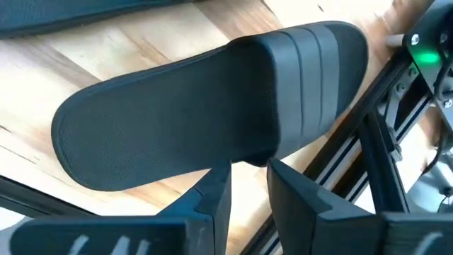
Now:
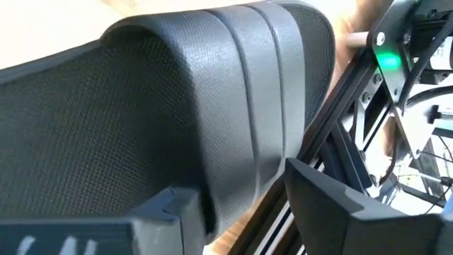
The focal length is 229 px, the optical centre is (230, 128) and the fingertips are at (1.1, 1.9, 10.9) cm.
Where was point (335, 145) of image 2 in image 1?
[370, 124]
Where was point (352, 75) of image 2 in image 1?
[390, 69]
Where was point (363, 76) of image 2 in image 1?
[399, 70]
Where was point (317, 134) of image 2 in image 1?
[358, 114]
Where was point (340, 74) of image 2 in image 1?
[380, 69]
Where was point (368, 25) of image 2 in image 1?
[407, 27]
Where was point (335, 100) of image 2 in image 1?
[374, 89]
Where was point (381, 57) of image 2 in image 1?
[416, 54]
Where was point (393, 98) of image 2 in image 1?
[431, 89]
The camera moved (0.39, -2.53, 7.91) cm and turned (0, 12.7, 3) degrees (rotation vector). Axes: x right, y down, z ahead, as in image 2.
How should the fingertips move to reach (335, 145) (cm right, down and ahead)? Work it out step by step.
Match in image 1: (370, 124)
Lens distortion: small
Without the rotation = (370, 124) rotated by (0, -12.7, -3) degrees = (307, 119)
Parallax in x = 307 - 335 = -28 px
Pixels from centre = 307 - 230 = 77 px
Depth = (focal length · move right - pixels from centre · move ahead) / parallax = (229 · 0.39 - 77 · 7.91) / (-28) = (89.31 - 609.07) / (-28) = -519.76 / (-28) = 18.6 cm
Right of the camera = (x - centre x) · depth / focal length = (335 - 230) · 18.6 / 229 = 8.5 cm
Down from the camera = (y - centre y) · depth / focal length = (145 - 128) · 18.6 / 229 = 1.4 cm
Offset = (right, down, depth) - fingertips = (8.5, 1.4, 18.6) - (1.1, 1.9, 10.9) = (7.4, -0.5, 7.7) cm
Between the fingers? no
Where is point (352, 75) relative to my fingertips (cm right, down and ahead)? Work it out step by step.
Match in image 1: (390, 69)
Lens distortion: small
Without the rotation = (390, 69) rotated by (0, -12.7, -3) degrees = (321, 70)
Parallax in x = 321 - 352 = -31 px
Pixels from centre = 321 - 230 = 91 px
Depth = (focal length · move right - pixels from centre · move ahead) / parallax = (229 · 0.39 - 91 · 7.91) / (-31) = (89.31 - 719.81) / (-31) = -630.5 / (-31) = 20.3 cm
Right of the camera ≈ 10.9 cm
Down from the camera ≈ -4.8 cm
Offset = (right, down, depth) - fingertips = (10.9, -4.8, 20.3) - (1.1, 1.9, 10.9) = (9.8, -6.7, 9.4) cm
Between the fingers? no
